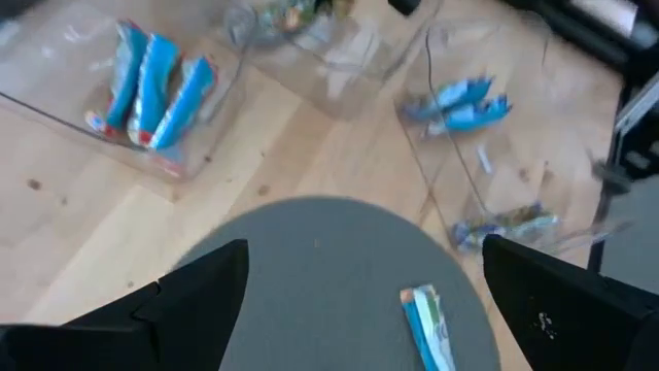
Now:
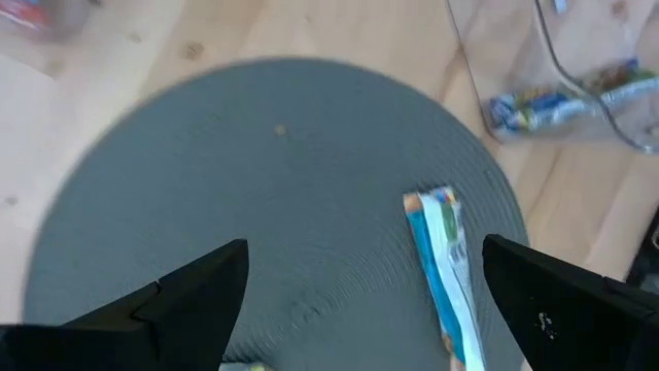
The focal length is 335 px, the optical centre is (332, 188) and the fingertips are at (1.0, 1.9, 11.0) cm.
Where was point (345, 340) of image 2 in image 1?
out of view
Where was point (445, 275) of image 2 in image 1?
[434, 350]
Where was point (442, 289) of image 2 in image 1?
[432, 361]
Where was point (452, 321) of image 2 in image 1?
out of view
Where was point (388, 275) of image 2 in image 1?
[392, 354]
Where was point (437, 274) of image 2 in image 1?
[428, 349]
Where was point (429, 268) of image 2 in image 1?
[422, 345]
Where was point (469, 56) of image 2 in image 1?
[436, 197]
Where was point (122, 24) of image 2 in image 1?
[221, 172]
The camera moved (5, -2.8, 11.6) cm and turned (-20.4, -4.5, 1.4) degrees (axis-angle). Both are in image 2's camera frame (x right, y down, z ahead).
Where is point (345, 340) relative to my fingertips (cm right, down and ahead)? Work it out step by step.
Same point in image 1: out of view, so can't triangulate
Depth by eye ~ 25.8 cm
Right of the camera = (x - centre x) * depth / focal length = (345 - 332) * 25.8 / 335 = 1.0 cm
Down from the camera = (y - centre y) * depth / focal length = (340 - 188) * 25.8 / 335 = 11.7 cm
Offset = (right, down, depth) - fingertips = (1.0, 11.7, 25.8) - (1.0, 1.9, 11.0) = (0.0, 9.8, 14.8) cm
Between the fingers? no
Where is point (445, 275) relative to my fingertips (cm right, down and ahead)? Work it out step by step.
Same point in image 1: (434, 350)
Lens distortion: small
Without the rotation = (434, 350) rotated by (20.4, 4.5, -1.4) degrees = (455, 219)
Shift in y = 219 - 275 = -56 px
Pixels from centre = 219 - 188 = 31 px
Depth = (focal length * move down - pixels from centre * move ahead) / shift = (335 * (-2.8) - 31 * 11.6) / (-56) = (-938 - 359.6) / (-56) = -1297.6 / (-56) = 23.2 cm
Right of the camera = (x - centre x) * depth / focal length = (445 - 332) * 23.2 / 335 = 7.8 cm
Down from the camera = (y - centre y) * depth / focal length = (275 - 188) * 23.2 / 335 = 6.0 cm
Offset = (right, down, depth) - fingertips = (7.8, 6.0, 23.2) - (1.0, 1.9, 11.0) = (6.8, 4.1, 12.2) cm
Between the fingers? no
